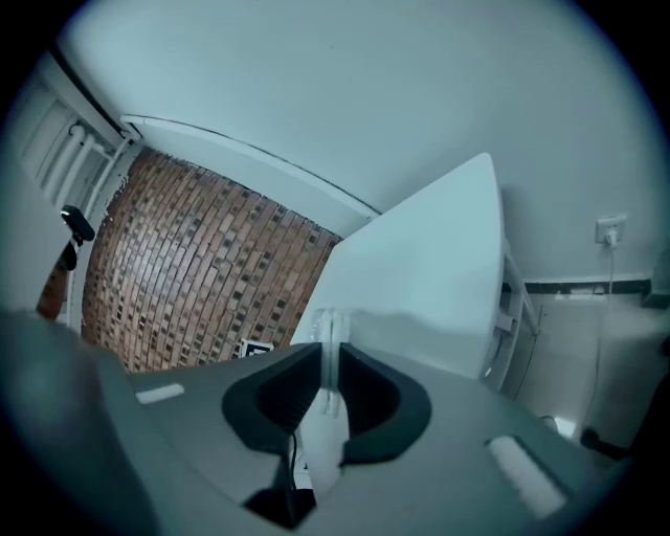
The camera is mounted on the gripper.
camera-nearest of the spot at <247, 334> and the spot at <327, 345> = the spot at <327, 345>
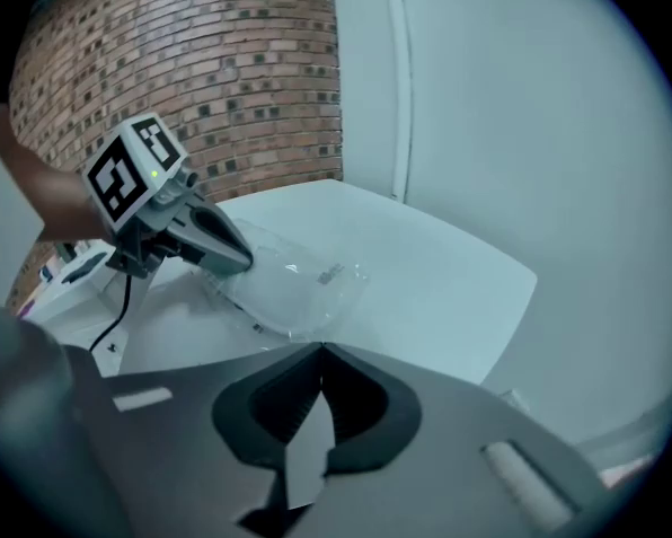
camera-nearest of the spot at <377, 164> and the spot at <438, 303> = the spot at <438, 303>
